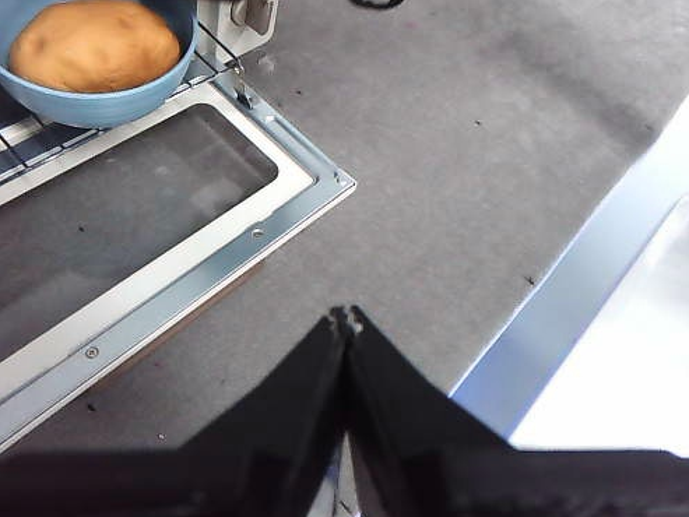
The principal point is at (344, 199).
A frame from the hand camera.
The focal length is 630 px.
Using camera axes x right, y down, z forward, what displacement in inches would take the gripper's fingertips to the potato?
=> (-5.8, -4.7, 9.8)
